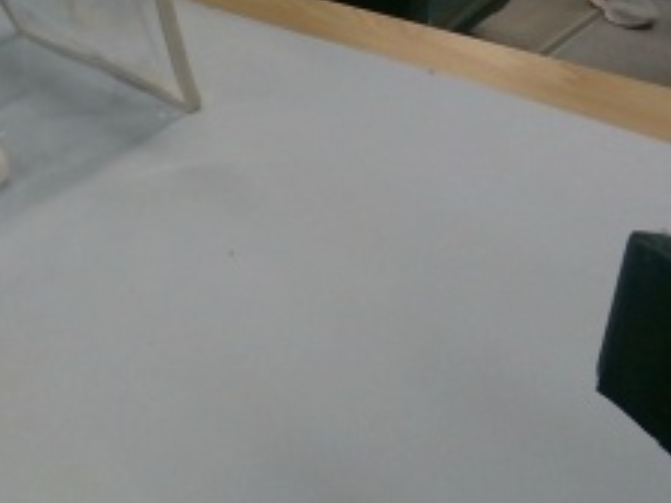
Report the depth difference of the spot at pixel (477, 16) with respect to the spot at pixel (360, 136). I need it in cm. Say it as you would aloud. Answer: One hundred sixty-nine centimetres
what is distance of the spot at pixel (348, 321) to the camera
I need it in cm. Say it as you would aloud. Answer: Twenty-seven centimetres
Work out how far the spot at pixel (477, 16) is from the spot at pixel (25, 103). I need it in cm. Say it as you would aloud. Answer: One hundred eighty-seven centimetres
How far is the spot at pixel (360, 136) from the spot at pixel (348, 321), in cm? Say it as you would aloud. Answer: Fourteen centimetres
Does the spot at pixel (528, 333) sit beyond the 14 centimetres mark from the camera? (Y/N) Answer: Y
